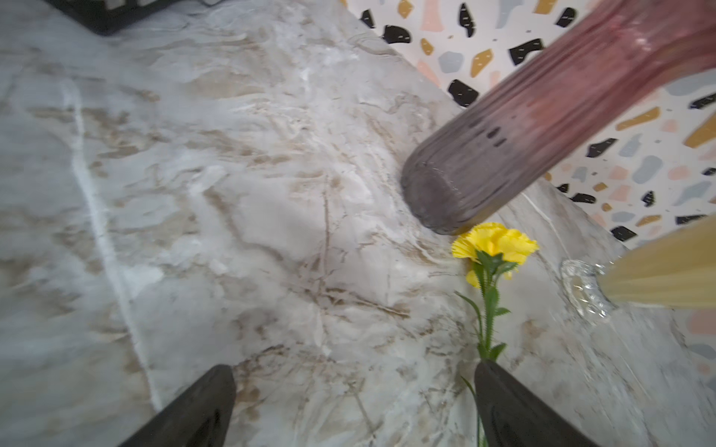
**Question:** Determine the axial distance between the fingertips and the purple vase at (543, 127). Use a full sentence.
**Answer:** In the pointing direction, the distance still to close between the jaws and the purple vase at (543, 127) is 13.4 cm.

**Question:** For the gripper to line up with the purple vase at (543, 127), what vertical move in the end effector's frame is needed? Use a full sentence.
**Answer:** To line the gripper up with the purple vase at (543, 127) in its own frame, it must move 6.9 cm up.

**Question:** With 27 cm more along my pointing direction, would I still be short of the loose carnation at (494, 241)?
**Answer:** no

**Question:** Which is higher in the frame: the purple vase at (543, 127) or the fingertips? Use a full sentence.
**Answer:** The purple vase at (543, 127) is higher in the frame.

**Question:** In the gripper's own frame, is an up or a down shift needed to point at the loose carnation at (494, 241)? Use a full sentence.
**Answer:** In the gripper's frame, the vertical direction toward the loose carnation at (494, 241) is down.

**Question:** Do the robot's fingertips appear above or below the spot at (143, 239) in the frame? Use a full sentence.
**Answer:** The robot's fingertips appear below the spot at (143, 239) in the frame.

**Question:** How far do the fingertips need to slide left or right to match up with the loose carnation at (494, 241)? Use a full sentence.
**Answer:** For the fingers to line up with the loose carnation at (494, 241), the hand should shift 13.0 cm to the right.

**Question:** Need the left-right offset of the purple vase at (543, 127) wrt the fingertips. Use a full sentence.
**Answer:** To line the gripper up with the purple vase at (543, 127), it needs to move 13.9 cm to the right.

